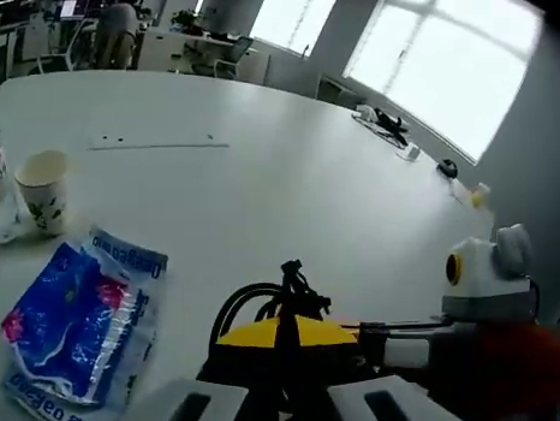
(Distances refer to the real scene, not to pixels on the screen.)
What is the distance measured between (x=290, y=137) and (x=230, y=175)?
306 millimetres

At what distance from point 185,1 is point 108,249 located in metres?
5.963

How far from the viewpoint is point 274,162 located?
52.9cm

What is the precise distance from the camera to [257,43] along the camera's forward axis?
3526 millimetres

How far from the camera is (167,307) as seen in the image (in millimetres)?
220

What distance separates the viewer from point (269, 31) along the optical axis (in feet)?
11.138

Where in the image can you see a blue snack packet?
(76,334)

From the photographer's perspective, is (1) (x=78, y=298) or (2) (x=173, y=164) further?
(2) (x=173, y=164)

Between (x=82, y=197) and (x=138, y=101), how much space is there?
0.390m

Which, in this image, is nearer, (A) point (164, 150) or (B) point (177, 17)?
(A) point (164, 150)

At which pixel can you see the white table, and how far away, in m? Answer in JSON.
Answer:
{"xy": [256, 173], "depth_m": 0.469}

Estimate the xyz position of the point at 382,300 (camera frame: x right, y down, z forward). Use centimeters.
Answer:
(14.9, 13.1, 33.3)

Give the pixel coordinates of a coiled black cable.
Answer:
(236, 303)

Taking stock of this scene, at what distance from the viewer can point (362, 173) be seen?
68.3cm

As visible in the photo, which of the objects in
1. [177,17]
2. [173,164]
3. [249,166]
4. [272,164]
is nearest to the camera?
[173,164]

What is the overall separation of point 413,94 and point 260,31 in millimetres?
2966

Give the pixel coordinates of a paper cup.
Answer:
(43, 193)

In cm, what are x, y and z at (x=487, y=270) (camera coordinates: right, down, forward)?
(14.5, 4.3, 13.0)

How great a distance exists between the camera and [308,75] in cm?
293.6

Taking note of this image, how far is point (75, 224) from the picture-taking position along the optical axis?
23.4cm

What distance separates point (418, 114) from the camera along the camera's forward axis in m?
2.042
